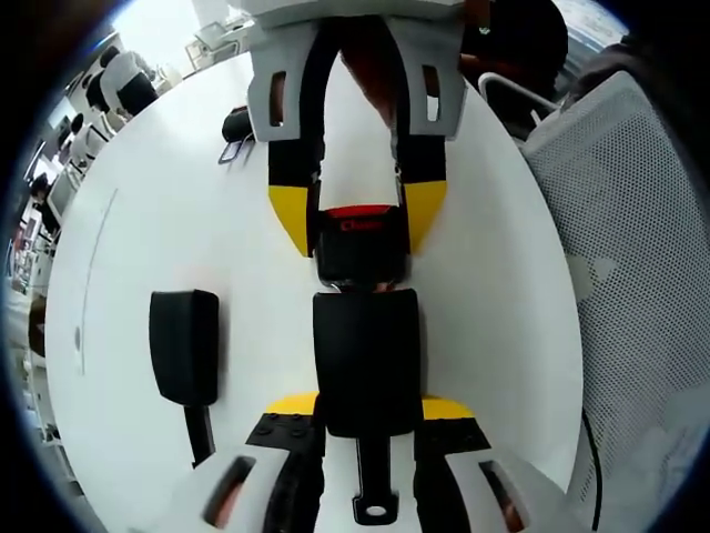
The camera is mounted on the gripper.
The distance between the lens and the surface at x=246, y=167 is 0.17 meters.
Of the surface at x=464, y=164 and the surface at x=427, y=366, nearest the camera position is the surface at x=427, y=366.
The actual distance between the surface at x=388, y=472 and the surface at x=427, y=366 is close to 0.07 meters.
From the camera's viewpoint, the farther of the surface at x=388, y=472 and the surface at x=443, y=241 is the surface at x=443, y=241.
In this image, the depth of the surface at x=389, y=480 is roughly 0.10 meters.
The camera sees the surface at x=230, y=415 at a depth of 0.12 meters.
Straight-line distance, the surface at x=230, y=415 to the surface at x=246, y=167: 0.19 meters.
